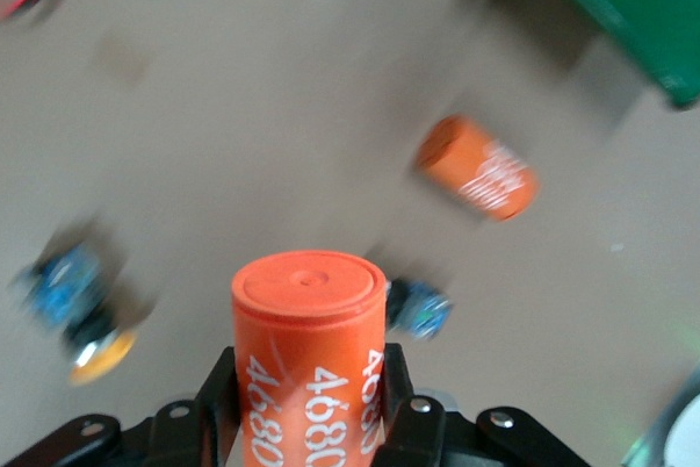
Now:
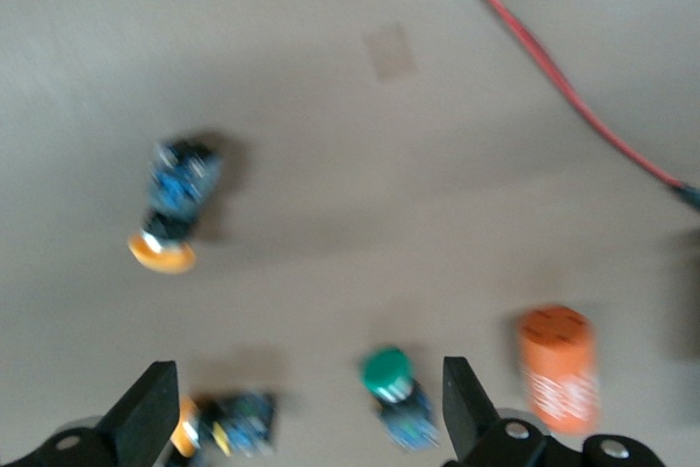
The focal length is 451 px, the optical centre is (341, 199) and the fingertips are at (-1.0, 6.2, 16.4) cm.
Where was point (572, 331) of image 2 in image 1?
[451, 132]
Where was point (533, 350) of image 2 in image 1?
[439, 171]
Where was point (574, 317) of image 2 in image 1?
[448, 122]
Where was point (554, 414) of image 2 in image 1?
[501, 202]
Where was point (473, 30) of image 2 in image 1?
out of view
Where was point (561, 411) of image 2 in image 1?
[503, 195]
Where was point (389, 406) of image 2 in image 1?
[395, 314]
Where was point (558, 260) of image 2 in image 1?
[399, 92]
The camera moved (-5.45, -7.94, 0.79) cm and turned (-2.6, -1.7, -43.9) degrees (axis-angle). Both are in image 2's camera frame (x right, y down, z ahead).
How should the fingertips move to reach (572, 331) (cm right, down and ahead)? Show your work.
In image 1: (451, 132)
Lens distortion: small
With the camera's turn undone = (451, 132) rotated by (2.6, 1.7, 43.9) degrees = (488, 214)
Shift in y = 214 - 331 = -117 px
Pixels from centre = 214 - 199 = 15 px
Depth = (focal length * move down - pixels from centre * move ahead) / shift = (451 * (-7.94) - 15 * 0.79) / (-117) = (-3580.94 - 11.85) / (-117) = -3592.79 / (-117) = 30.7 cm
Right of the camera ~ 15.9 cm
Down from the camera ~ 9.1 cm
From the fingertips = (right, down, depth) - fingertips = (15.9, 9.1, 30.7) - (-1.0, 6.2, 16.4) = (16.9, 2.9, 14.3) cm
If I closed now, would that point be between the fingertips? no
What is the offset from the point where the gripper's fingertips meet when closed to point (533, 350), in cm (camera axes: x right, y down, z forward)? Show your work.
In image 1: (439, 171)
Lens distortion: small
With the camera's turn undone = (439, 171) rotated by (2.6, 1.7, 43.9) degrees = (451, 233)
Shift in y = 233 - 350 = -117 px
Pixels from centre = 233 - 199 = 34 px
Depth = (focal length * move down - pixels from centre * move ahead) / shift = (451 * (-7.94) - 34 * 0.79) / (-117) = (-3580.94 - 26.86) / (-117) = -3607.8 / (-117) = 30.8 cm
Right of the camera ~ 13.3 cm
Down from the camera ~ 10.4 cm
From the fingertips = (right, down, depth) - fingertips = (13.3, 10.4, 30.8) - (-1.0, 6.2, 16.4) = (14.3, 4.2, 14.4) cm
If I closed now, would that point be between the fingertips? no
